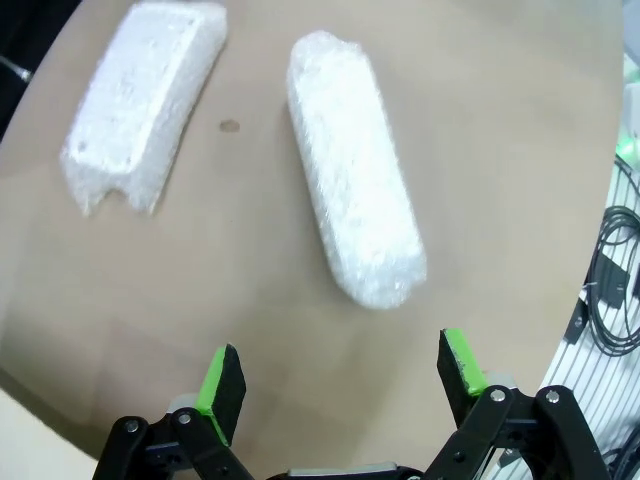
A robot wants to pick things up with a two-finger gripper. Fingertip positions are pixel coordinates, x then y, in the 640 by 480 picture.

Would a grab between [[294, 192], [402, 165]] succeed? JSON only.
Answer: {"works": true}

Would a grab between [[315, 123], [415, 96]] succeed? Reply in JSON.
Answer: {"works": false, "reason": "finger_hits_object"}

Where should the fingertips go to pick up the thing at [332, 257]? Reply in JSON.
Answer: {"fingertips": [[291, 185], [402, 157]]}

